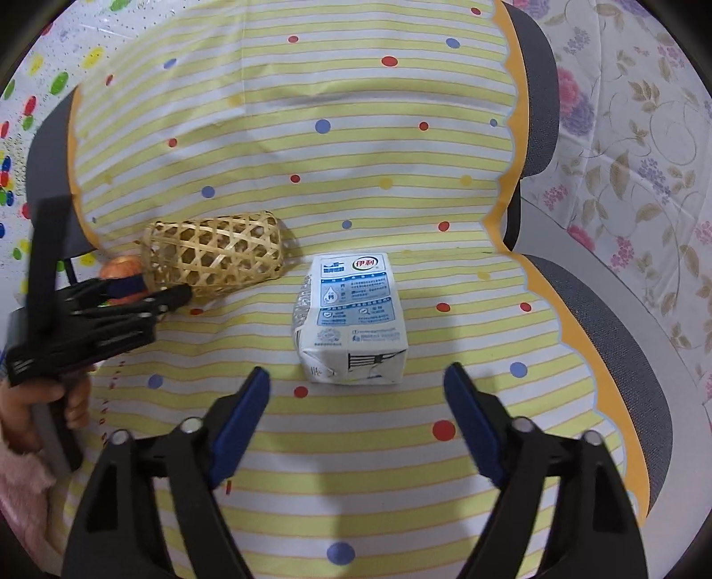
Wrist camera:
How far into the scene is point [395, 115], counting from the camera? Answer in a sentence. The distance between the lens and point [395, 115] is 21.7 cm.
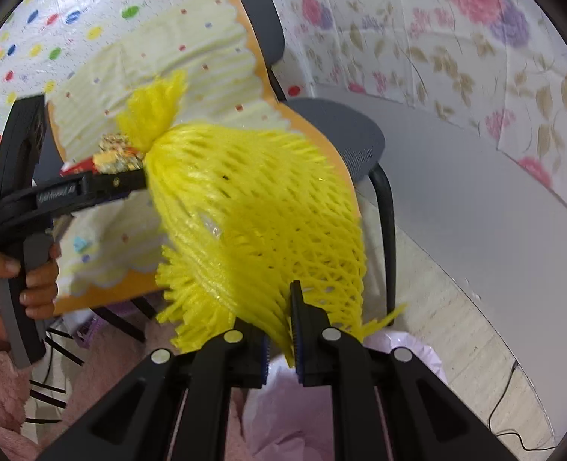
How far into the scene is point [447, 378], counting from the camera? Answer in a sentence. The distance between the lens and point [447, 378] is 36.2 cm.
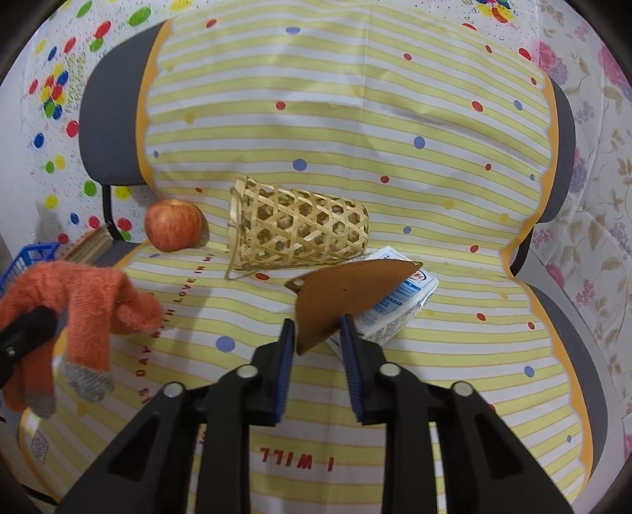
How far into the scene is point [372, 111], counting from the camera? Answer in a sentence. The distance between the lens and point [372, 111] is 20.5 cm.
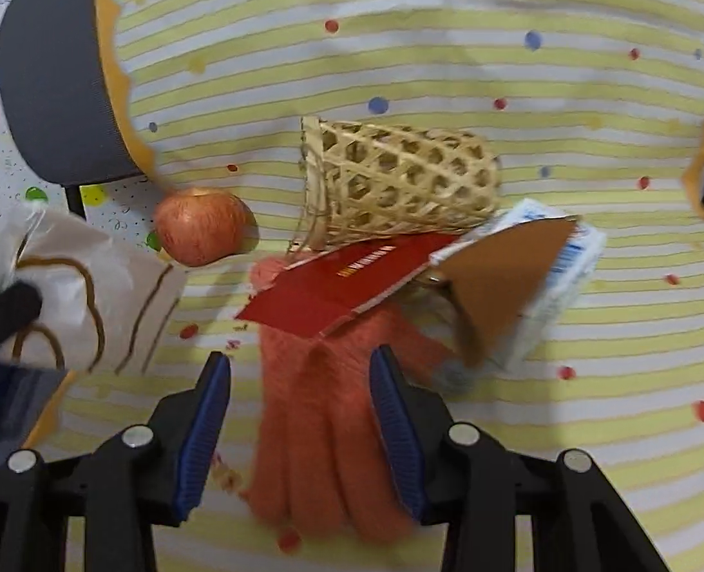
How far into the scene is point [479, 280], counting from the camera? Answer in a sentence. The distance between the lens and point [479, 280] is 16.9 cm.
